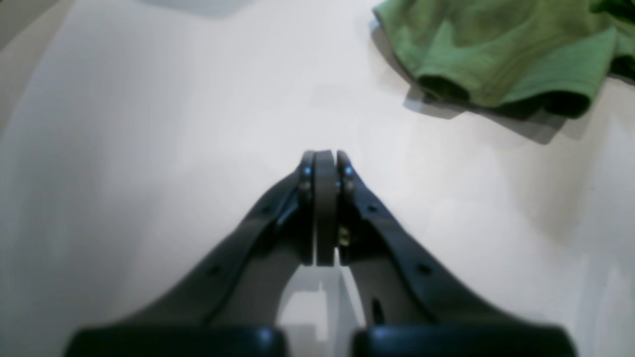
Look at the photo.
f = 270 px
1. Depth reading at the point at column 570, row 116? Report lengths in m.
0.134 m
2. nearer the camera? the point at column 96, row 98 or the point at column 234, row 198
The point at column 234, row 198
3. Quick one: depth of the point at column 131, row 131? Report lengths in m.
0.174 m
4. Farther one, the point at column 236, row 112 or the point at column 265, row 213?
The point at column 236, row 112
